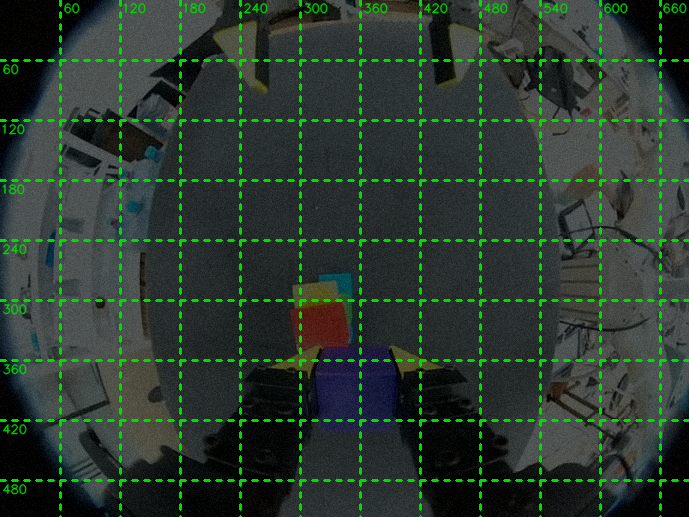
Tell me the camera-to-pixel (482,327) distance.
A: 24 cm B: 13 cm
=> A
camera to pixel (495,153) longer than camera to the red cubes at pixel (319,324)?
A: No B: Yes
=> B
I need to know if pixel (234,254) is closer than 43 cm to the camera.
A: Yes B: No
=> A
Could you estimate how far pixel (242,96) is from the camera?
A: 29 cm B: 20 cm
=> A
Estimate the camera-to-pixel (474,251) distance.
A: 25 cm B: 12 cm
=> A
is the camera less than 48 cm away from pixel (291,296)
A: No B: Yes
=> B
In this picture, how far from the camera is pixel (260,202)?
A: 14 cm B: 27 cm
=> B
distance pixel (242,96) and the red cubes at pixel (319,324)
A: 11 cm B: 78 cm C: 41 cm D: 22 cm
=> C
